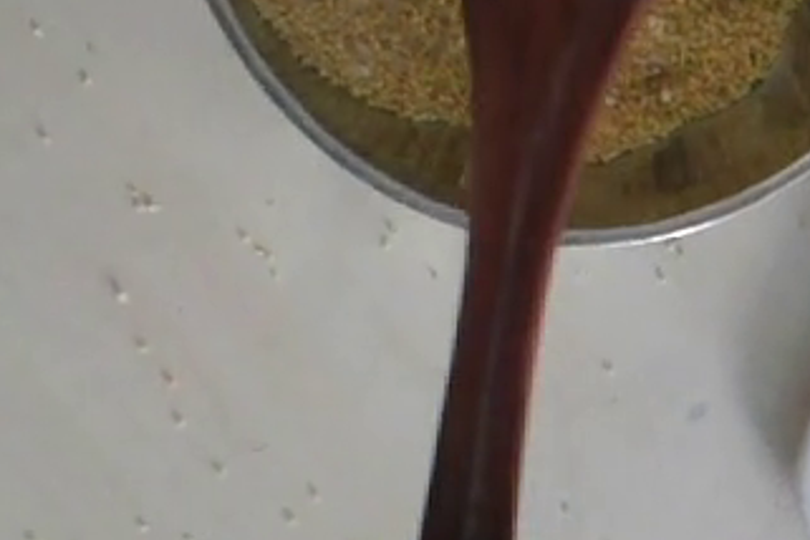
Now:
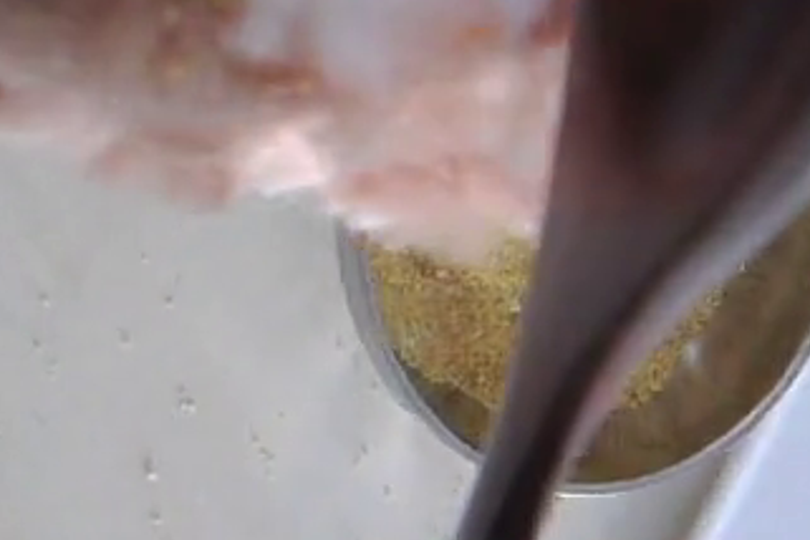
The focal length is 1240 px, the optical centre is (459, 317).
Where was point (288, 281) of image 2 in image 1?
hidden
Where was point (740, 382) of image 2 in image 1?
out of view
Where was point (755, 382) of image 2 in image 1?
out of view
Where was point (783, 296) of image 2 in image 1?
out of view
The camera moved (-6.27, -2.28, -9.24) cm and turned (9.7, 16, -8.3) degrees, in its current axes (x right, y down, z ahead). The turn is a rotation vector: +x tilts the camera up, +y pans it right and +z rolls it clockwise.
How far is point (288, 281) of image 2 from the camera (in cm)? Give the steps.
Match in image 1: hidden, so can't triangulate
Estimated depth ≈ 33.7 cm
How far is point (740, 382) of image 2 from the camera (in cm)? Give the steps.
Match in image 1: out of view, so can't triangulate
Estimated depth ≈ 33.1 cm
